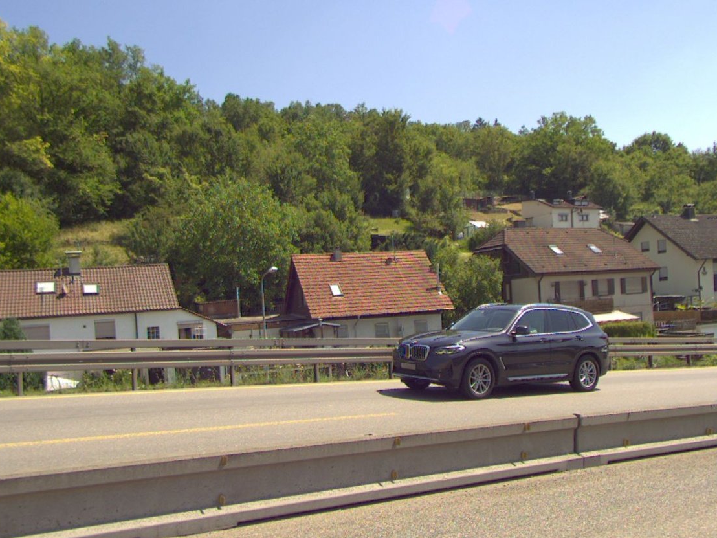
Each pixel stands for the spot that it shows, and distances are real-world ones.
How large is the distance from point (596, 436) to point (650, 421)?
872 mm

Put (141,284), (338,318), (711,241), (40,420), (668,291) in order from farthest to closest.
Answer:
(711,241) > (668,291) > (338,318) > (141,284) > (40,420)

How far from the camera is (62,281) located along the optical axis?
38.7m

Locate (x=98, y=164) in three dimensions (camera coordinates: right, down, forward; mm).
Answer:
(-29546, -11367, 71293)

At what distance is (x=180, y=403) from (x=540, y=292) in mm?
43040

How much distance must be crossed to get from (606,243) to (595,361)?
45.5 m

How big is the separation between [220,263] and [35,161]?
2546 cm

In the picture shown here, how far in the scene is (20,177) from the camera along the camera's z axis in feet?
193

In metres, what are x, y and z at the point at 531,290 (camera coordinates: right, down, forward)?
(12.97, 1.59, 49.11)

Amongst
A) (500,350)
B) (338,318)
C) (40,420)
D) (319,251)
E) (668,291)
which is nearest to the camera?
(40,420)

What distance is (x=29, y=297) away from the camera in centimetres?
3734

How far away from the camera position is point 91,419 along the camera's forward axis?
26.1 feet

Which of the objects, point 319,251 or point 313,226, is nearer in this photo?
point 319,251

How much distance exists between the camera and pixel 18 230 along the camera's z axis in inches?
1738

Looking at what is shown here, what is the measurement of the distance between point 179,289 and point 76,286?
11621 millimetres

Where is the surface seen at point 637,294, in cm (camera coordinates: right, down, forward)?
(2276, 210, 5378)

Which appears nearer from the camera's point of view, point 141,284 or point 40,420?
point 40,420

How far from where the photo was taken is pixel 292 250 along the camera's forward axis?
46.8m

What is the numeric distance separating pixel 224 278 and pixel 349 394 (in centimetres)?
4123

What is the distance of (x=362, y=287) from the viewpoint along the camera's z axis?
149 ft

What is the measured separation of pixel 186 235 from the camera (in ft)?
171

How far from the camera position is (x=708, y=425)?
7754 mm

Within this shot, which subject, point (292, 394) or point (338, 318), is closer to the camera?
point (292, 394)
